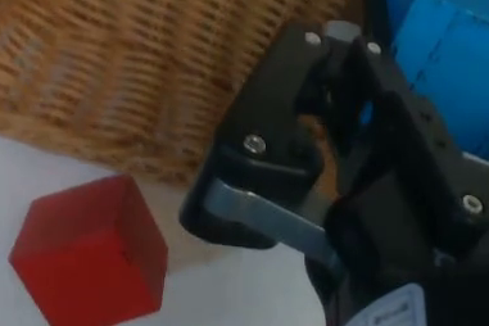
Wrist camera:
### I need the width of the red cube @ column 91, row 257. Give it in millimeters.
69 millimeters

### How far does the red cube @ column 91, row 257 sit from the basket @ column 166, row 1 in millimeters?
116 millimeters

